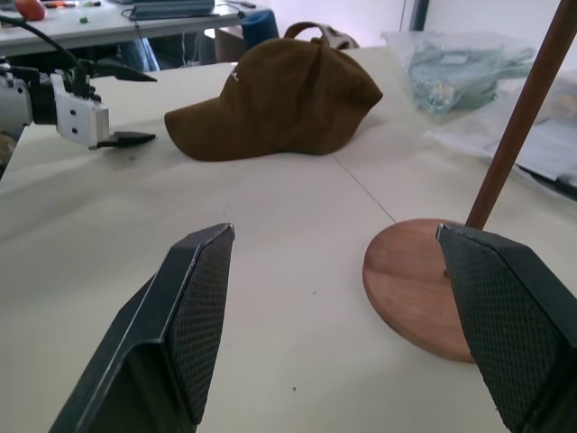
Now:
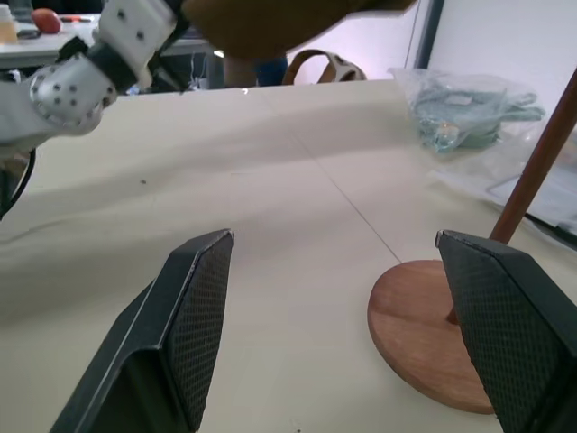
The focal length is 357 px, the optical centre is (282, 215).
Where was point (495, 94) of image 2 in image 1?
[492, 51]
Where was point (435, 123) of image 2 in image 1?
[430, 84]
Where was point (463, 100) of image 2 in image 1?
[459, 59]
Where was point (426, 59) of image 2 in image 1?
[422, 19]
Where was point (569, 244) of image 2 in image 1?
[569, 195]
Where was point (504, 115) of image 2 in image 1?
[501, 71]
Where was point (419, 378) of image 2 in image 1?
[415, 332]
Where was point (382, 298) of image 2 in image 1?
[377, 258]
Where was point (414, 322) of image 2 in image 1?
[410, 279]
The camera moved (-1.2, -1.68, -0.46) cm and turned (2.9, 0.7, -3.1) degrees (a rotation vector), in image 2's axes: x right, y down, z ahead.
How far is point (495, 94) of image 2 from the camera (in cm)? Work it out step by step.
Same point in image 1: (492, 51)
Lens distortion: small
Corrected for the turn = (492, 51) rotated by (-2.9, -0.7, 3.1) degrees = (490, 85)
Disparity in y = 85 - 94 = -9 px, too small to triangulate
Depth by eye ≈ 56.6 cm
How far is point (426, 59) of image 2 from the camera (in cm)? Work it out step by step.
Same point in image 1: (422, 19)
Lens distortion: small
Corrected for the turn = (422, 19) rotated by (-2.9, -0.7, 3.1) degrees = (423, 50)
Disparity in y = 50 - 59 = -9 px, too small to triangulate
Depth by eye ≈ 99.8 cm
